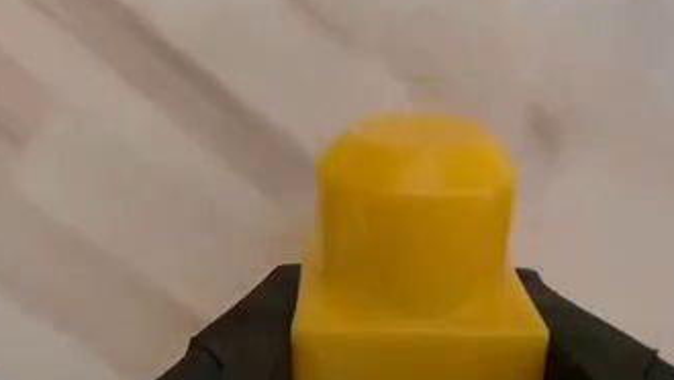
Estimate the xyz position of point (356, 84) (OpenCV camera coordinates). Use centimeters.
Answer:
(0.8, -4.3, 27.2)

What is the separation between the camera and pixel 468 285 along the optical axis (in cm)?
8.4

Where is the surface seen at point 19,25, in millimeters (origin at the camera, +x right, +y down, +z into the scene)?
(-124, -64, 259)

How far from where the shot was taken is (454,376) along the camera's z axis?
81 mm

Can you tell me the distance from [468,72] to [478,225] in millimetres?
201

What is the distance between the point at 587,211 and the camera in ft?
0.972

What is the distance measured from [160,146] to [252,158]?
0.127 feet

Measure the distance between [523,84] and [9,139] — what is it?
0.215 meters

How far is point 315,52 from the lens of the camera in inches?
10.51

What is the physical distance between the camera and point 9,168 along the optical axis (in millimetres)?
279

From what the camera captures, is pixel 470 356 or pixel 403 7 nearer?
pixel 470 356

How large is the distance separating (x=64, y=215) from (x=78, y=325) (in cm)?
5.5

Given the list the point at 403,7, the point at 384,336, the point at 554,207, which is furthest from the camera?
the point at 554,207

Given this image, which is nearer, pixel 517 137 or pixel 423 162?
pixel 423 162

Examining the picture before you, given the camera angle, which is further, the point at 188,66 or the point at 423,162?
the point at 188,66

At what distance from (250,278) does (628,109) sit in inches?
7.15

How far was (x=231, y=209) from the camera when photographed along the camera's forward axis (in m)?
0.290

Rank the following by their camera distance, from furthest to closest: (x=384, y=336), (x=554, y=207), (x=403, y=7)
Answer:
(x=554, y=207), (x=403, y=7), (x=384, y=336)

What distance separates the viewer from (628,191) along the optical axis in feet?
0.963

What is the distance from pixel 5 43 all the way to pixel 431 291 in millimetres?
239

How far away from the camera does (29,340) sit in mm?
309

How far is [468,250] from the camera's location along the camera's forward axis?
82 mm

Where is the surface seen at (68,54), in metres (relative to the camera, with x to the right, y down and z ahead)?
(-0.107, -0.054, 0.263)
